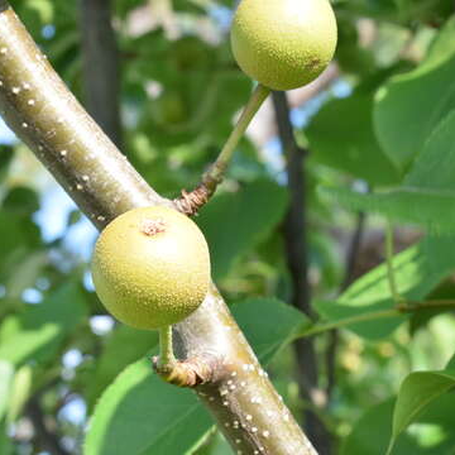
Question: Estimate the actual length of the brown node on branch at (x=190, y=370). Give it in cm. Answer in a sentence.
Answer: The estimate for the length of the brown node on branch at (x=190, y=370) is 1.7cm.

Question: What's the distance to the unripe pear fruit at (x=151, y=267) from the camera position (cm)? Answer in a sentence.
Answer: From the viewpoint of this photo, the unripe pear fruit at (x=151, y=267) is 29.1cm away.

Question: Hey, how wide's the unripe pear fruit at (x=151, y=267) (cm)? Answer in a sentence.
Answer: The real width of the unripe pear fruit at (x=151, y=267) is roughly 2.7cm.

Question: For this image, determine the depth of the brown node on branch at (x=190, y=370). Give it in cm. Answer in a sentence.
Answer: The camera is separated from the brown node on branch at (x=190, y=370) by 32.7cm.

